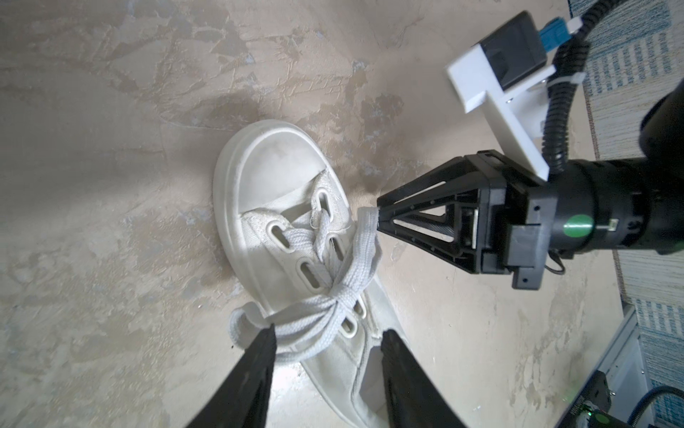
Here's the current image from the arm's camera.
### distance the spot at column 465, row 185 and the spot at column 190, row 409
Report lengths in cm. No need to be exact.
25 centimeters

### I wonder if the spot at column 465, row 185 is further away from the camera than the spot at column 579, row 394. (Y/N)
N

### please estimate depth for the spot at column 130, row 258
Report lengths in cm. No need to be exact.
17 centimeters

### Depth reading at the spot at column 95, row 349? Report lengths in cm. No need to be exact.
16 centimeters

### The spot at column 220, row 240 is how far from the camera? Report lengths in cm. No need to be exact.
19 centimeters

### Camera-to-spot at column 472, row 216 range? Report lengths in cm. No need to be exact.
16 centimeters

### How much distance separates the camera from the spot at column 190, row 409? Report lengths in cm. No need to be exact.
18 centimeters

